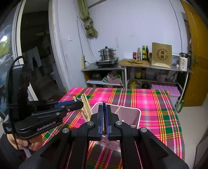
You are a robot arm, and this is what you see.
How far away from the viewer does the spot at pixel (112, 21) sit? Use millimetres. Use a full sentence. Seen from the camera, the spot at pixel (112, 21) lies at a depth of 1118 millimetres.
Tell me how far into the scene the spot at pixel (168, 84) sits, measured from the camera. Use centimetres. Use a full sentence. The range from the camera to the spot at pixel (168, 84) is 108.5 centimetres.
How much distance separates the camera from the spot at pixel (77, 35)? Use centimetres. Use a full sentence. The depth of the spot at pixel (77, 35) is 111.5 centimetres.
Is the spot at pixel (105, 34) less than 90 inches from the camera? Yes
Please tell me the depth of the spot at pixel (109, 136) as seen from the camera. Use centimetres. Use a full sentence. From the lens, the spot at pixel (109, 136) is about 6.4 centimetres away.
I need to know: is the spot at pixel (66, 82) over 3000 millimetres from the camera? No
